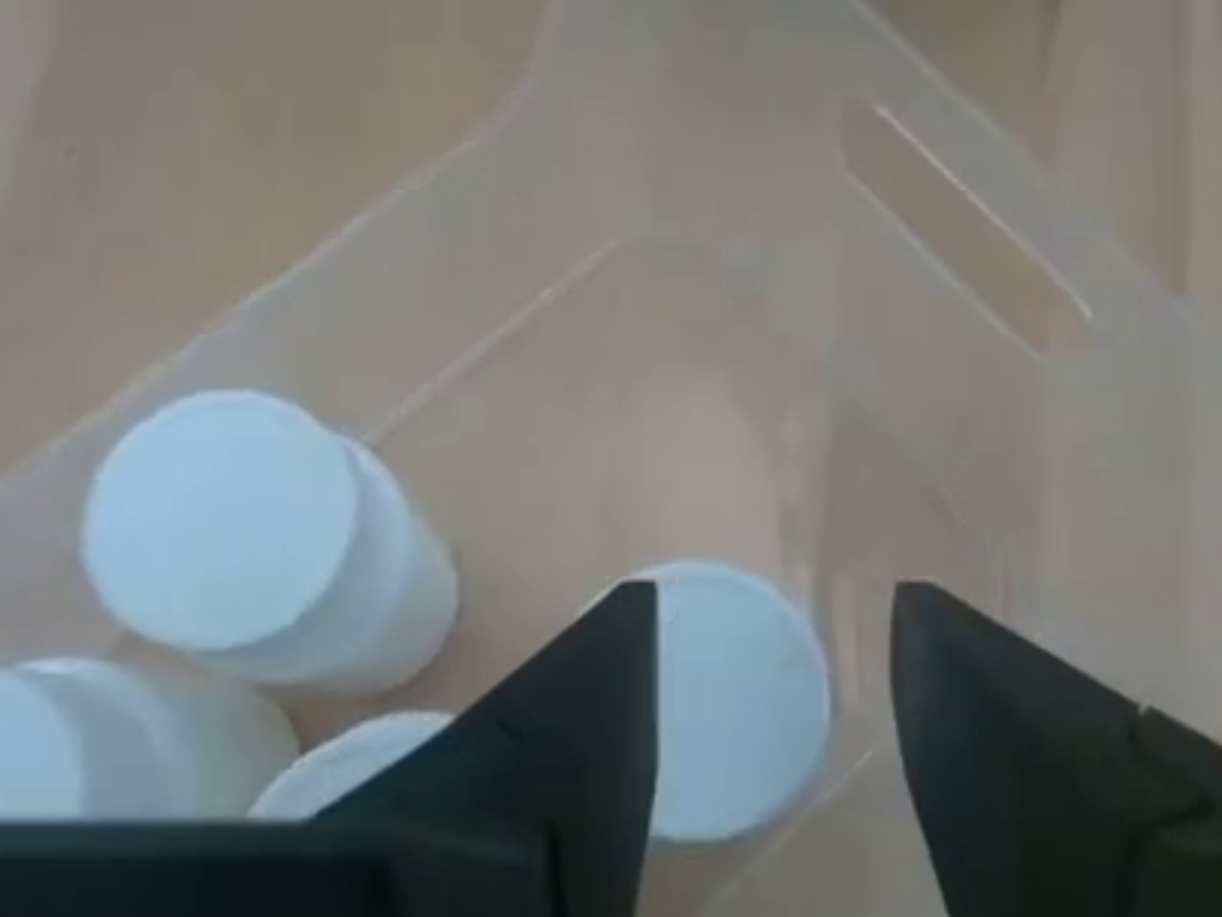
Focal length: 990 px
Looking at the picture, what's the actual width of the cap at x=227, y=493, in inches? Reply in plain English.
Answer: The width across the cap at x=227, y=493 works out to 1.4 in.
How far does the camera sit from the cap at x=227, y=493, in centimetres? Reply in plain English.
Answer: The cap at x=227, y=493 is at a depth of 13.1 cm.
